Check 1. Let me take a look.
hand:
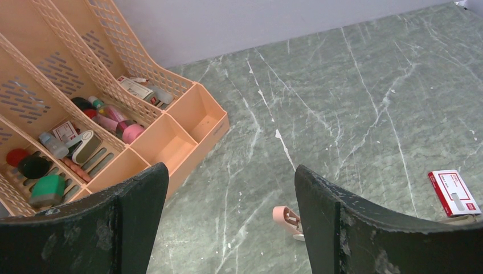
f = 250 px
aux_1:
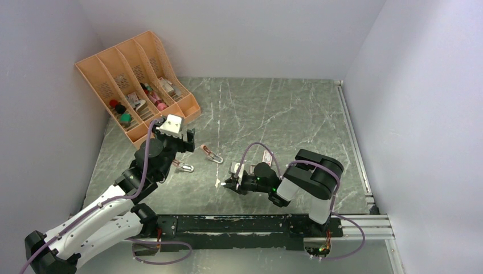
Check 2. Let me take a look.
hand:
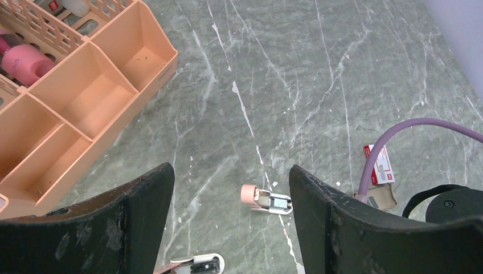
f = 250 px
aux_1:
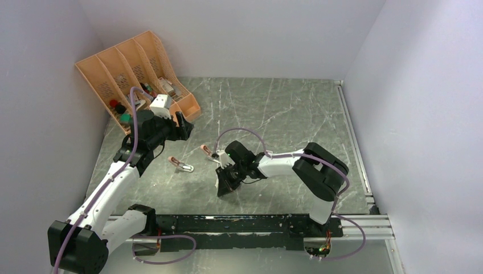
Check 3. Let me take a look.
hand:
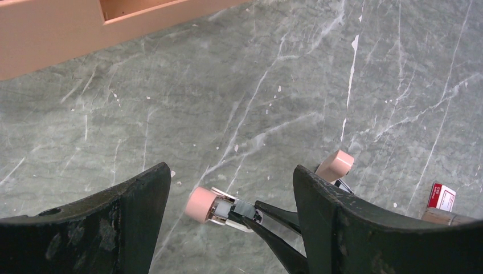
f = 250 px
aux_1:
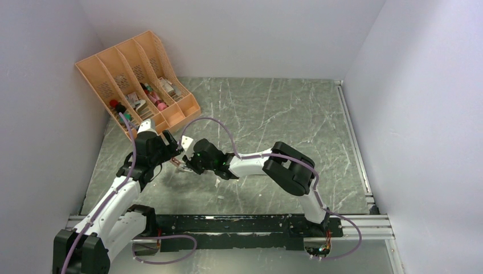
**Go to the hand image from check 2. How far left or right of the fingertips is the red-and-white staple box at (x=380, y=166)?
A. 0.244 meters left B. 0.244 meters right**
B.

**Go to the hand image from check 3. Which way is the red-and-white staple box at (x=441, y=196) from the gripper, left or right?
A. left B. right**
B.

